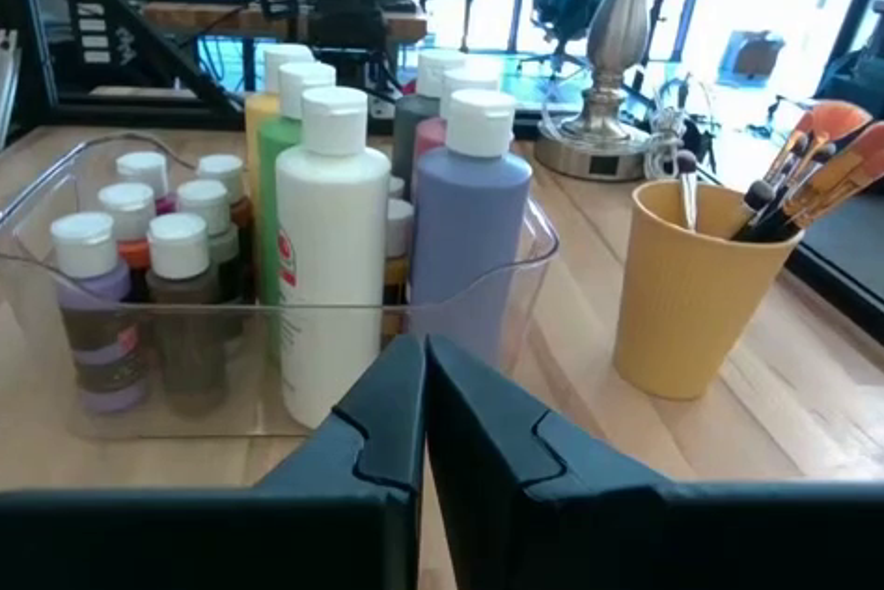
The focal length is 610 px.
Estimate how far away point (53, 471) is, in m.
0.28
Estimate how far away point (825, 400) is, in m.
0.34
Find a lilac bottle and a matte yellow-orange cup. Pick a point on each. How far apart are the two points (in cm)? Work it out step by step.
Lilac bottle: at (474, 176), depth ≈ 24.5 cm
Matte yellow-orange cup: at (698, 275), depth ≈ 29.3 cm
Gap across the image ≈ 12.4 cm
Depth gap = 29.3 - 24.5 = 4.8 cm
Total distance = √(gap across the image² + depth gap²) = √(12.4² + 4.8²) = 13.3 cm
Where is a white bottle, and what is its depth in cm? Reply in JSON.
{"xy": [332, 172], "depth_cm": 23.7}
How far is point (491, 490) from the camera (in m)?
0.07
